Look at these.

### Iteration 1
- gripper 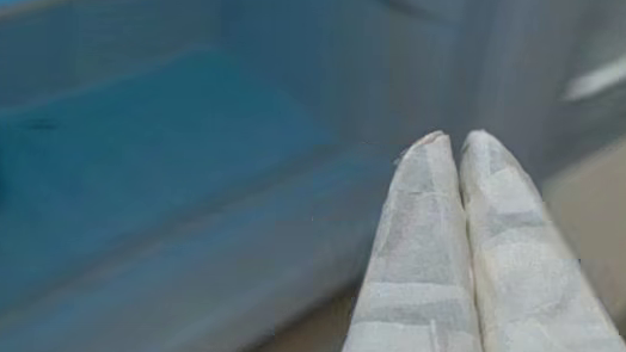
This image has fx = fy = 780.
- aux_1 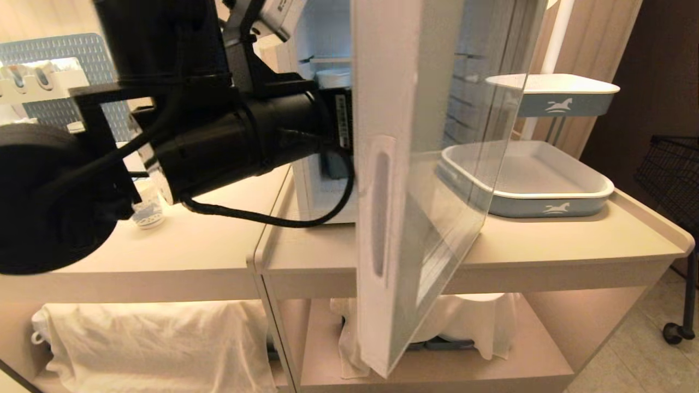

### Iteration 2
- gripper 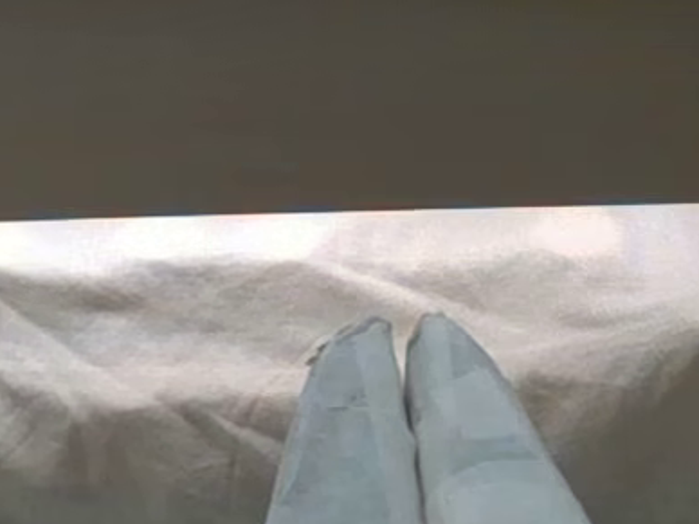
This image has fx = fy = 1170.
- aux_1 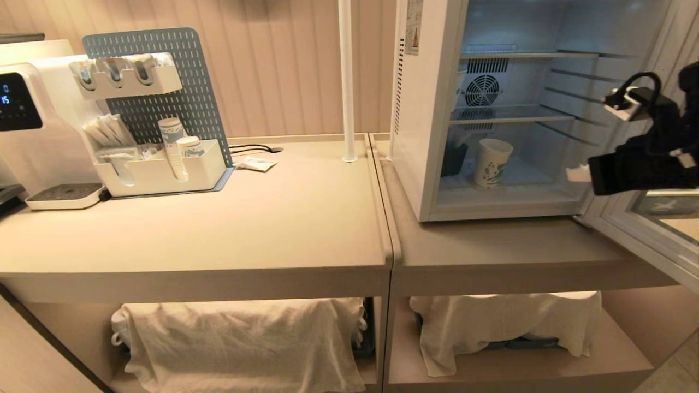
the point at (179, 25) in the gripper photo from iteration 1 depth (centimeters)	57.0
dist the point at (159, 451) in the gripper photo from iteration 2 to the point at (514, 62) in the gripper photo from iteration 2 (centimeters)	36.2
